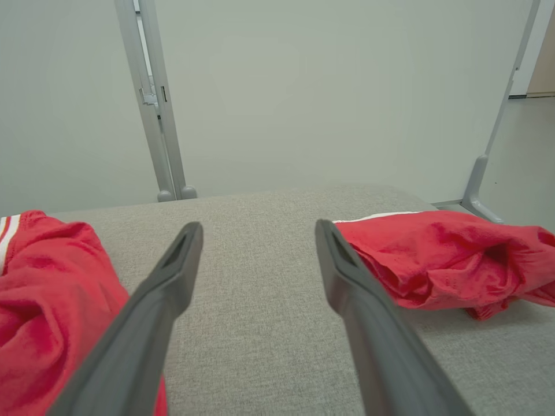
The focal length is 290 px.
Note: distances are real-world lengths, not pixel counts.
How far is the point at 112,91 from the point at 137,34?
126mm

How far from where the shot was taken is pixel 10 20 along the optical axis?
454 mm

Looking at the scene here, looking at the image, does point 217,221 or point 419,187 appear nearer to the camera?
point 217,221

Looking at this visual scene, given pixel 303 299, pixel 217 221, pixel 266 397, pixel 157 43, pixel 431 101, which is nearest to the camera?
pixel 266 397

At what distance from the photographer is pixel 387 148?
0.83m

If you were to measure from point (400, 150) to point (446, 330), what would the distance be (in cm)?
70.0

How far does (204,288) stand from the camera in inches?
10.44

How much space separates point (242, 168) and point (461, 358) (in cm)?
59.8

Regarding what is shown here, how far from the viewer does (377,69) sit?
0.71 m

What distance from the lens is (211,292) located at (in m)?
0.26

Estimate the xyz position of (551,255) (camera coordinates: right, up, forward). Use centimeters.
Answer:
(20.0, -3.4, 22.0)

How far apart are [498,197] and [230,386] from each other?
1.73 meters

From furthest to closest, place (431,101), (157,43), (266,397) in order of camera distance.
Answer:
(431,101)
(157,43)
(266,397)

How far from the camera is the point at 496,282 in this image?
0.22 metres

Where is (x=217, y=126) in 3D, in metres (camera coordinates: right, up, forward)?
(-0.143, 0.191, 0.660)

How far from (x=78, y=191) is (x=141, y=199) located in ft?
0.49

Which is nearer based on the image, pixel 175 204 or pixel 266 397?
pixel 266 397

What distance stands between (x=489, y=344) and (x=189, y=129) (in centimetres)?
62.4

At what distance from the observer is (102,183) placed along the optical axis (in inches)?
25.76

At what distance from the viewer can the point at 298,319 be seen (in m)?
0.24

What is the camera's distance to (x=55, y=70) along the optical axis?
1.687ft

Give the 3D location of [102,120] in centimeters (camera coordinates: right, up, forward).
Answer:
(-38.6, 19.3, 58.5)

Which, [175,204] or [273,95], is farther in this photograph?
[273,95]
